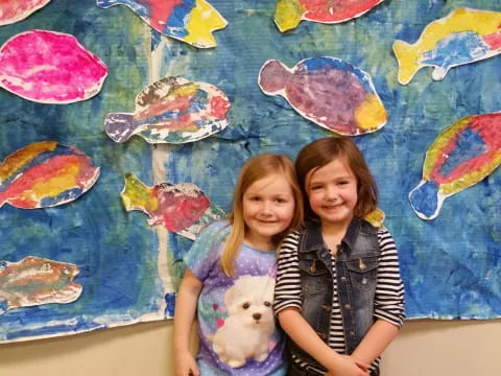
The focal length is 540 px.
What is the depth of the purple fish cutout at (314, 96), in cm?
114.0
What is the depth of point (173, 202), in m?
1.138
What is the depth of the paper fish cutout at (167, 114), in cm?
111.7
